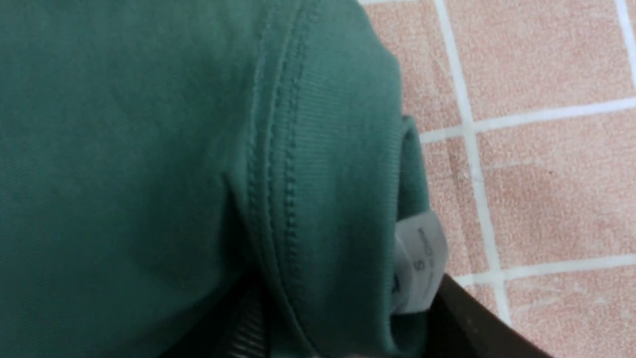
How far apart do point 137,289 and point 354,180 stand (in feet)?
0.215

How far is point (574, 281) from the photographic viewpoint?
4.36 inches

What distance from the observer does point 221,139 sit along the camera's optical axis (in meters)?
0.112

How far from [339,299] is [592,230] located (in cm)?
7.0

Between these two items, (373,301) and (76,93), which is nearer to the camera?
(373,301)

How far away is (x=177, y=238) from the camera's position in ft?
0.372

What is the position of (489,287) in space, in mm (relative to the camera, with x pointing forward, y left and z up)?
(113, -43, -27)

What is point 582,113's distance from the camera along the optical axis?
0.373 feet

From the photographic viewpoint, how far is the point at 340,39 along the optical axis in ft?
0.324

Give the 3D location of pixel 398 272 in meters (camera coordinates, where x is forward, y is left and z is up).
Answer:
(0.087, -0.015, -0.018)

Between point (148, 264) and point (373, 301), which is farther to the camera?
point (148, 264)

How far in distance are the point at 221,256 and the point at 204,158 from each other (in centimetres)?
2.4

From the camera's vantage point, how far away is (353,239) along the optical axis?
0.271 ft

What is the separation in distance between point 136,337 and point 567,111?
4.79 inches

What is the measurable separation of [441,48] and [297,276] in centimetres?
7.1

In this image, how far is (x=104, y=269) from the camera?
0.116 m

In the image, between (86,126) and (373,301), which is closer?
(373,301)

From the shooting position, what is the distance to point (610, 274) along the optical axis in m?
0.110

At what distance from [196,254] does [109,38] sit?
60 mm

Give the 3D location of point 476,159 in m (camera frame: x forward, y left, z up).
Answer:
(0.115, -0.040, 0.005)

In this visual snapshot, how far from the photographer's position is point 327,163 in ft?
0.280
